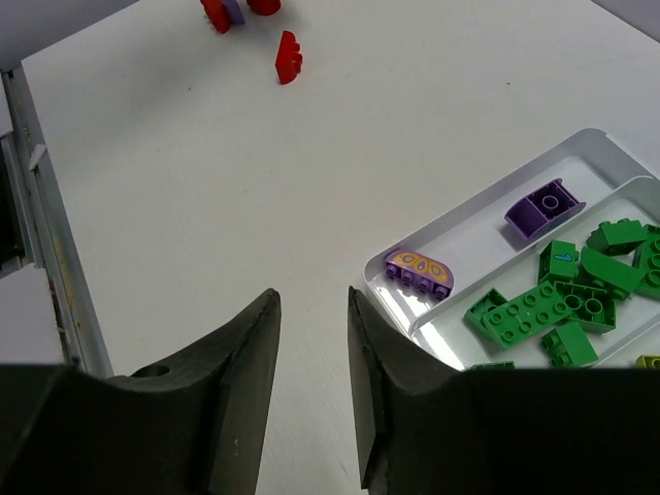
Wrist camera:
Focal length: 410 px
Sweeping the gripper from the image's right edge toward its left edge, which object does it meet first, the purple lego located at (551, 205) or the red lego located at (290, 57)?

the purple lego

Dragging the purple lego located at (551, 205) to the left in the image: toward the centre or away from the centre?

toward the centre

